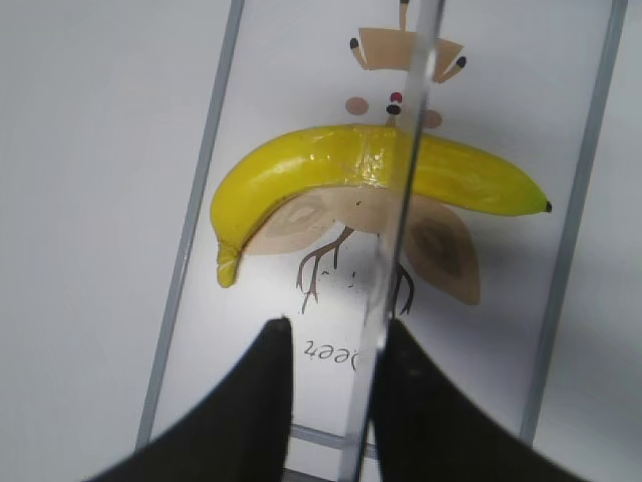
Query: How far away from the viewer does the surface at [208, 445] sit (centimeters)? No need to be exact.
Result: 7
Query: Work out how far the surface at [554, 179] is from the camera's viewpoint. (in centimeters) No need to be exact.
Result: 28
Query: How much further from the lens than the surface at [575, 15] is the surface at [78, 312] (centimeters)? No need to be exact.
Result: 5
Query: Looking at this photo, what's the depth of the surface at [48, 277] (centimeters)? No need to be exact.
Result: 32
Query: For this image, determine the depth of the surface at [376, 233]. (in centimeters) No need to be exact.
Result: 29
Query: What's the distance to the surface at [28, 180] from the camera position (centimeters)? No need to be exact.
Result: 32
